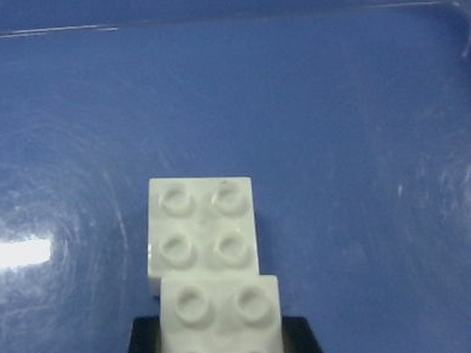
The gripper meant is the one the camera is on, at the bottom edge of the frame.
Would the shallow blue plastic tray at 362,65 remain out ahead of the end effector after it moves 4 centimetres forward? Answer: yes
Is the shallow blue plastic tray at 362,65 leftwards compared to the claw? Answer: no
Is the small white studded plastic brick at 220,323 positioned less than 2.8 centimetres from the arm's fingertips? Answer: yes
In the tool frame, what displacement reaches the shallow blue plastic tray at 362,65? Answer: right 6.2 centimetres, up 8.4 centimetres, forward 7.5 centimetres
